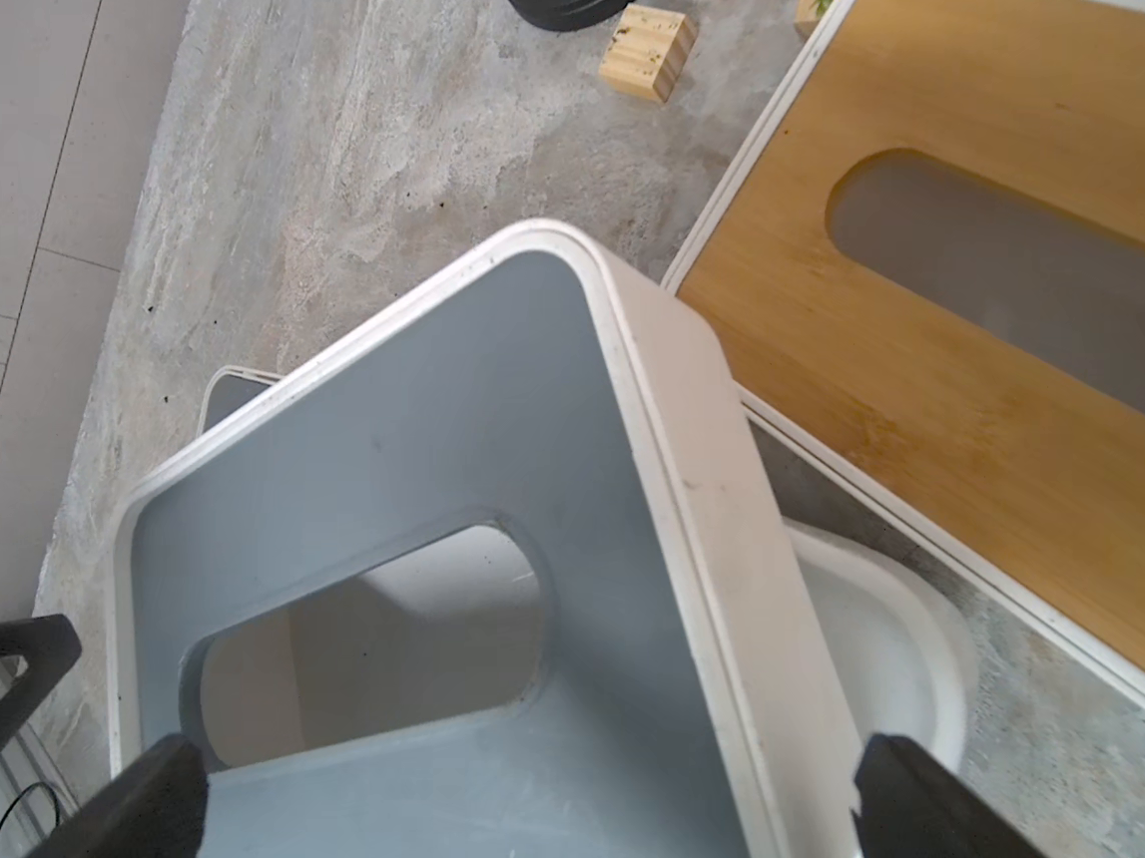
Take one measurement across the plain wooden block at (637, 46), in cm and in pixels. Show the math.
Physical size ≈ 3.4 cm
Edges: (613, 36), (683, 65)
Size in the image = √((683 - 613)² + (65 - 36)²) = 76 px
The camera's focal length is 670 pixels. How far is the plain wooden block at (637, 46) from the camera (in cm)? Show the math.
Depth = focal length · physical size / size in the image = 670 · 3.4 / 76 = 30.0 cm
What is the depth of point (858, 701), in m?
0.144
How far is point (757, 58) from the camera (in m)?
0.269
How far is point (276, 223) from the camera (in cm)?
45.1
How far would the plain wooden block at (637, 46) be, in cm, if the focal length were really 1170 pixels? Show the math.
Depth = focal length · physical size / size in the image = 1170 · 3.4 / 76 = 52.3 cm
